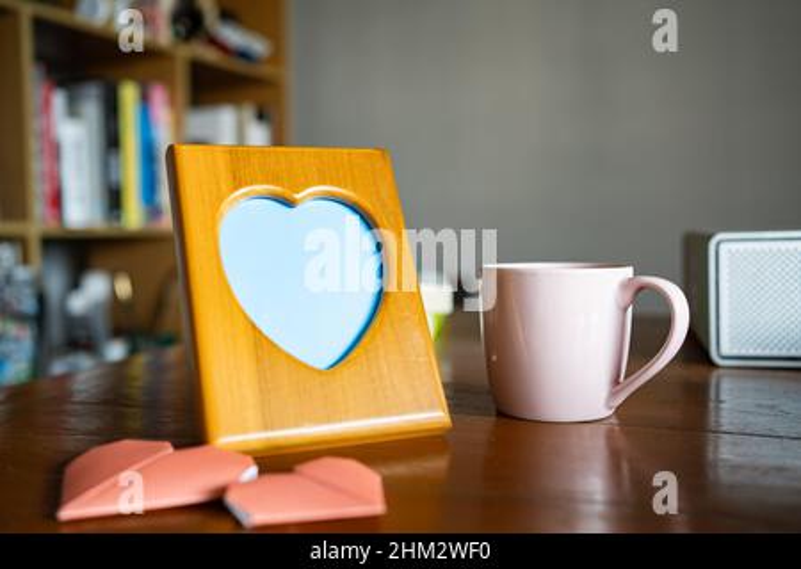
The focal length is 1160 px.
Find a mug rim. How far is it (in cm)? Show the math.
Pixel: (558, 267)
Edges: (483, 267), (632, 267)
Size in pixels = 632 - 483 = 149 px
Real size ~ 8.7 cm
Depth = focal length * real size / size in pixels = 1160 * 8.7 / 149 = 67.7 cm
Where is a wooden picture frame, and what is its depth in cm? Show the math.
Pixel: (250, 358)
Edges: (232, 148), (356, 440)
Size in pixels = sqrt((356 - 232)**2 + (440 - 148)**2) = 317 px
Real size ~ 17.2 cm
Depth = focal length * real size / size in pixels = 1160 * 17.2 / 317 = 62.9 cm
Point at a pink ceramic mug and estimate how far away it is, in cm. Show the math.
Pixel: (568, 336)
Edges: (485, 349), (687, 319)
Size in pixels = sqrt((687 - 485)**2 + (349 - 319)**2) = 204 px
Real size ~ 11.6 cm
Depth = focal length * real size / size in pixels = 1160 * 11.6 / 204 = 66.0 cm
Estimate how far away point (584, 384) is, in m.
0.658
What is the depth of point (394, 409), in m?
0.637
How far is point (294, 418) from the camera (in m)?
0.610
